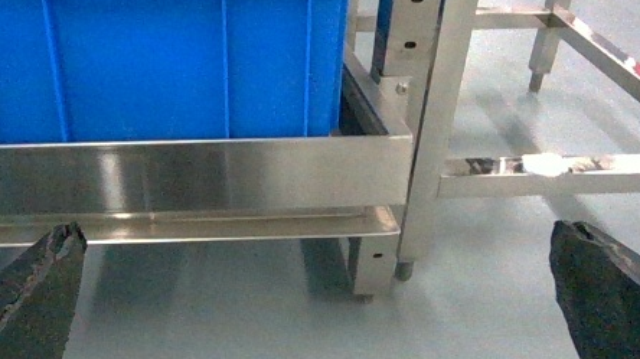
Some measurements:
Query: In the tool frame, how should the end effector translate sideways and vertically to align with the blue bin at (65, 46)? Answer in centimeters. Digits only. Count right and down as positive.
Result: -17.0, 11.2
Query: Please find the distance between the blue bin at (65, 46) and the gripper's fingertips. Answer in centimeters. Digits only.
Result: 40.2
